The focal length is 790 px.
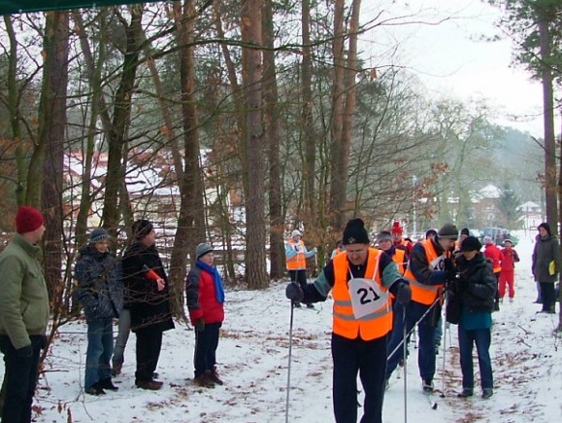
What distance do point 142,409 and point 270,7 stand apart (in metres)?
15.2

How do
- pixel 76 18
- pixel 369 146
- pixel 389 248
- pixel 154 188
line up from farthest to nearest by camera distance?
pixel 369 146 > pixel 389 248 > pixel 154 188 > pixel 76 18

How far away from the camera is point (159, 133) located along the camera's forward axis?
9.88 meters

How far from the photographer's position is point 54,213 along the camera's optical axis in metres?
8.11

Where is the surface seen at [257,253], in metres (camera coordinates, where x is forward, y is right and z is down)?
(23.24, -0.69, 1.22)

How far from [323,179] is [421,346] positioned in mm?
18731

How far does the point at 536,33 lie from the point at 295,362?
1647 centimetres

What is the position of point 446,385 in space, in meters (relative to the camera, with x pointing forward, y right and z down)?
(10.47, 2.15, 2.26)

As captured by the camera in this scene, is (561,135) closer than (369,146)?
Yes

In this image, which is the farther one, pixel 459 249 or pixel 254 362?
pixel 254 362

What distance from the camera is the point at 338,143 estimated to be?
26888 millimetres

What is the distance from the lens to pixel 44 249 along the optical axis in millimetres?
8822

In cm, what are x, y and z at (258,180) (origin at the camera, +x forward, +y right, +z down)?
(2314, -66, -91)

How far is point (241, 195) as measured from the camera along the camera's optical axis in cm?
2543

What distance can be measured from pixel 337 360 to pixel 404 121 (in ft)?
101

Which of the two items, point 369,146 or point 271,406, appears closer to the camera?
point 271,406

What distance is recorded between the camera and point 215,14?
1028 centimetres

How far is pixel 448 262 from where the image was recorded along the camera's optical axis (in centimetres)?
977

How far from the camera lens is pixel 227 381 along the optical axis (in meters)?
10.4

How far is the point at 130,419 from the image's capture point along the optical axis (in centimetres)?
806

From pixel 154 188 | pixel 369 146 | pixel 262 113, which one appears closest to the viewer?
pixel 154 188

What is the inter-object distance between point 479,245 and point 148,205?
178 inches

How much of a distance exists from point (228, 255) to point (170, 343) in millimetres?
12303
